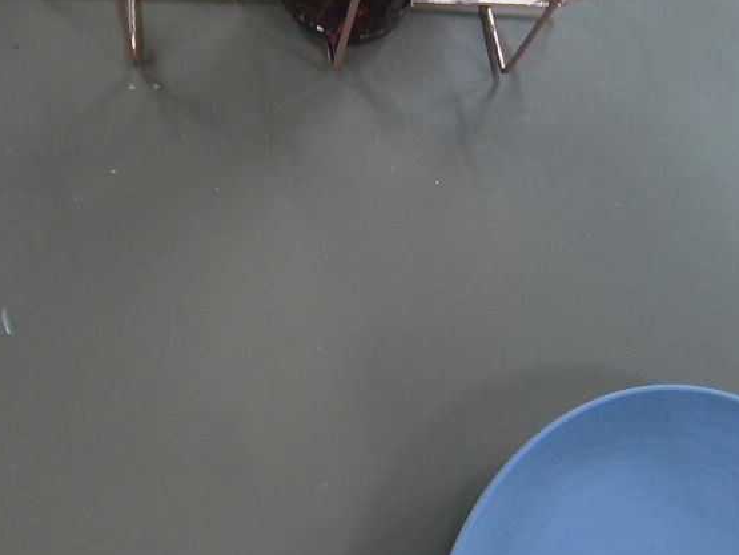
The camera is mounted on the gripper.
> Tell me how far into the scene the spot at pixel column 306, row 257 sits, measured from the camera. Measure in cm. Leave out the unit.
26.8
> The spot at pixel column 172, row 373: less than 10 centimetres from camera? Reply YES or NO.
NO
> Give me the depth of the spot at pixel column 256, row 493. Measure in cm. Leave out the unit.
23.6
> Estimate the real-world distance between the spot at pixel column 250, row 333 and the spot at pixel column 208, row 29. Measure in cm. Leave out the unit.
14.5
> Checking: how far is the spot at pixel column 208, row 29 from my camera right now? Measure in cm. Leave out the unit.
29.0
> Straight-line distance, the spot at pixel column 172, row 373 to the spot at pixel column 306, row 257? Measure in cm. Leave out the unit.
7.2
> How far back from the lens is the spot at pixel column 250, row 333? Measure in cm. Leave out the unit.
25.3
